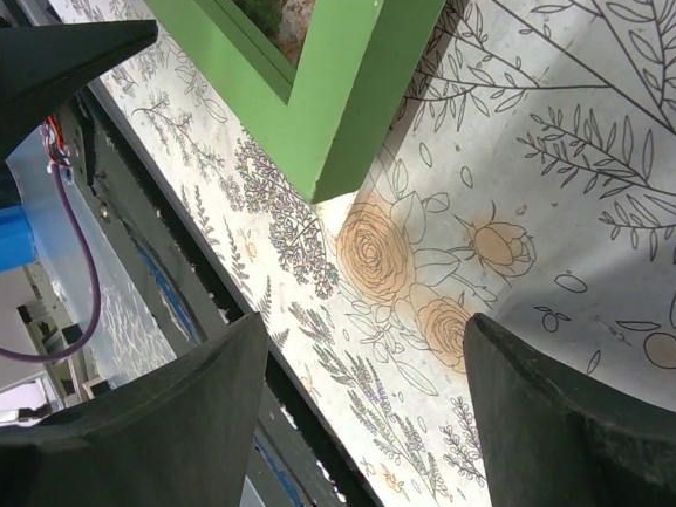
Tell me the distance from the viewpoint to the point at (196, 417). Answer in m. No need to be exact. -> 0.09
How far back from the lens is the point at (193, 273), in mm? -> 329
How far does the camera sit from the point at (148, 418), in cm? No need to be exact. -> 8
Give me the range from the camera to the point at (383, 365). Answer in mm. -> 201
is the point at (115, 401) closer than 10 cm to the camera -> yes
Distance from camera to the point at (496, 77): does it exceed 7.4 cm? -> yes
